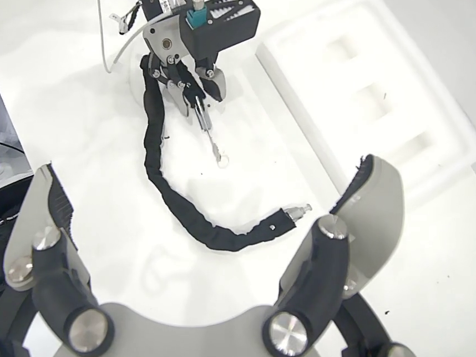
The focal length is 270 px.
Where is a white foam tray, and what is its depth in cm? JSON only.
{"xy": [348, 71], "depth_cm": 38.4}
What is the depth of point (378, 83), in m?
0.381
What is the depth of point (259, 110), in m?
0.415
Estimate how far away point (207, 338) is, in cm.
5.7
